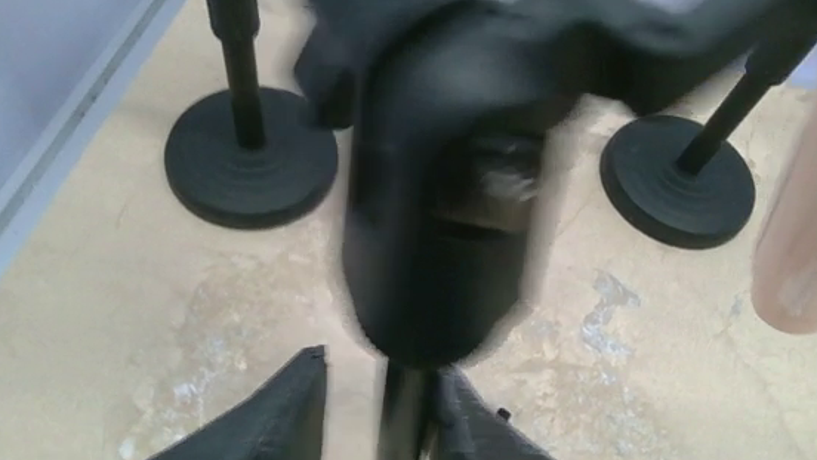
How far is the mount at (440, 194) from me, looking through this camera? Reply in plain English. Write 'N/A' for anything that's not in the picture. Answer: The camera is 0.089 meters from the mount at (440, 194).
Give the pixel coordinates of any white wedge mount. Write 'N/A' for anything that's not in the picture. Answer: N/A
